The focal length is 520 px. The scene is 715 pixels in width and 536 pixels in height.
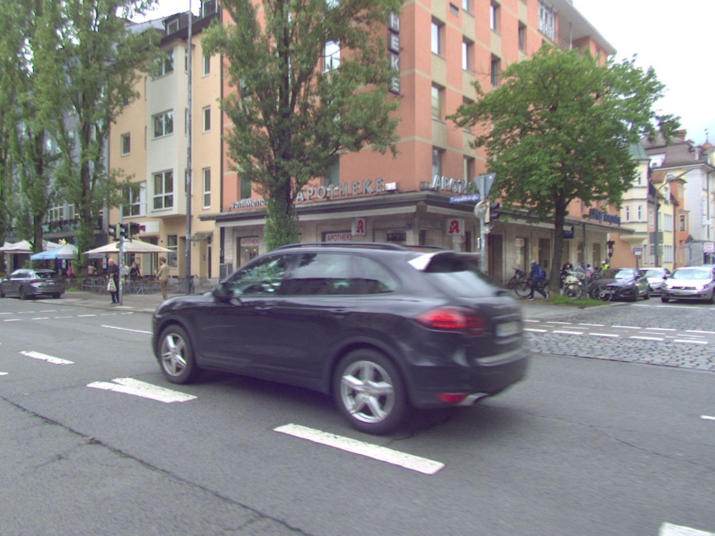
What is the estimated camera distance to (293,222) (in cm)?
2050

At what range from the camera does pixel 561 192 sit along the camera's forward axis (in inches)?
786

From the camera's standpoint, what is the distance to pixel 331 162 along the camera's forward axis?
19.4 metres

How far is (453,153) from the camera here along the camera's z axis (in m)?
25.1

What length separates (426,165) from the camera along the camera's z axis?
23272 millimetres

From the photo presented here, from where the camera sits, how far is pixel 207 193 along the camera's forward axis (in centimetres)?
3154

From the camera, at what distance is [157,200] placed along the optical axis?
110 feet

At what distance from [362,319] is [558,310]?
4.97ft

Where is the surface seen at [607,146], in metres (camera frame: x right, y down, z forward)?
(7.89, -3.78, 17.48)

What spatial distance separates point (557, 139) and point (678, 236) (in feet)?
183

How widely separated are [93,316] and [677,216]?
2640 inches

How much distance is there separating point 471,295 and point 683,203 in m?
73.5

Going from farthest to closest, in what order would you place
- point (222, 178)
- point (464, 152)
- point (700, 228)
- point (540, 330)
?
point (700, 228)
point (222, 178)
point (464, 152)
point (540, 330)

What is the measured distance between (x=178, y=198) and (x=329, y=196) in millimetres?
11573

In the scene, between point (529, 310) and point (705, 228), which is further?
point (705, 228)

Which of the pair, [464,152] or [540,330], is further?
[464,152]

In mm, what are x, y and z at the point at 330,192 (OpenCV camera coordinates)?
(-1393, -3635, 25365)

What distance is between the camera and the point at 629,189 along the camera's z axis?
1883cm

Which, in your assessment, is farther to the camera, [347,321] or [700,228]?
[700,228]

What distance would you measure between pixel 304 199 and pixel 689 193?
68.1 meters

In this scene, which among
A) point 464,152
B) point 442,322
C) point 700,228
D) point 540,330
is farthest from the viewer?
point 700,228

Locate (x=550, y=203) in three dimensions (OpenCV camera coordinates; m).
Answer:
(7.27, -2.40, 20.61)

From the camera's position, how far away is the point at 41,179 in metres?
33.9
